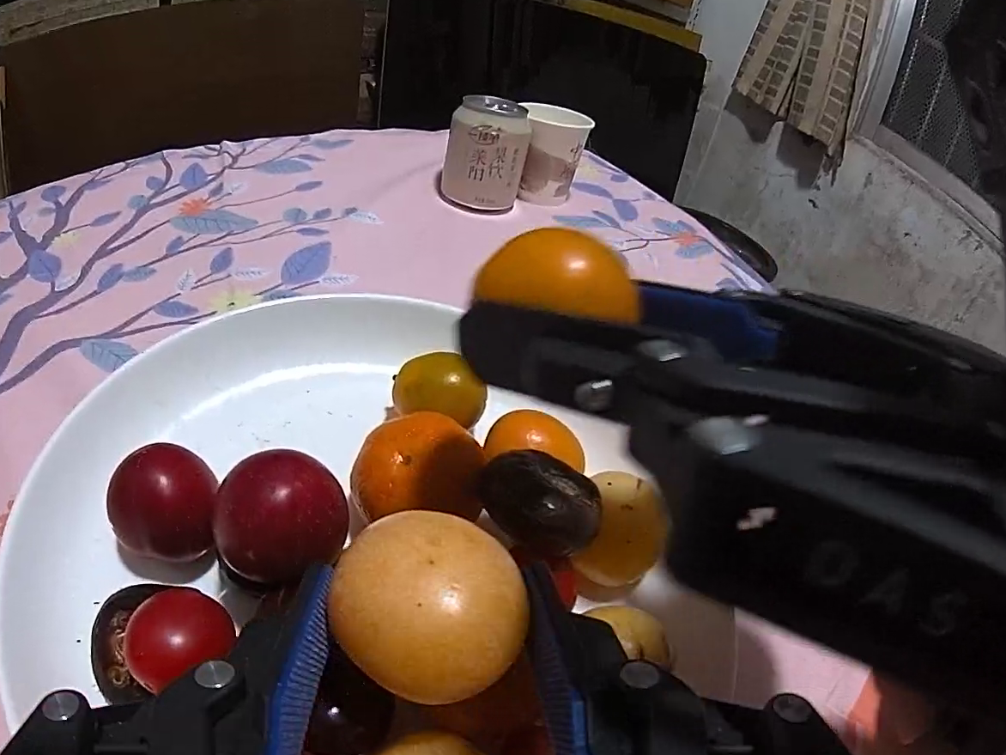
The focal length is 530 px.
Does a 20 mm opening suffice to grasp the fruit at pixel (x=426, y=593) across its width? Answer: Nope.
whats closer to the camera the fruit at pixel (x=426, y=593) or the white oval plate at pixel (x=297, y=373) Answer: Looks like the fruit.
